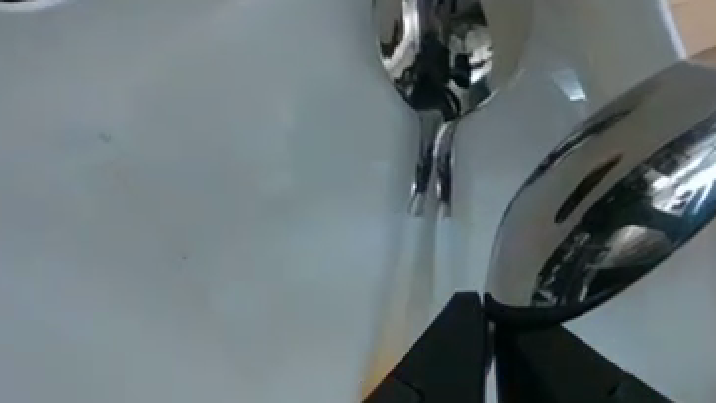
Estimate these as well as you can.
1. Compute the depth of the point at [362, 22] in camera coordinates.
It's roughly 16.2 centimeters from the lens.
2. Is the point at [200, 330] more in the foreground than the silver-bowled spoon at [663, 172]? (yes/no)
no
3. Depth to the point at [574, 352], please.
Approximately 7.7 centimeters.
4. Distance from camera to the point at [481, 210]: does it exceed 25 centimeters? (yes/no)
no
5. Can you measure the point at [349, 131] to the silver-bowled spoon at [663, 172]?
It's about 10.2 centimeters.
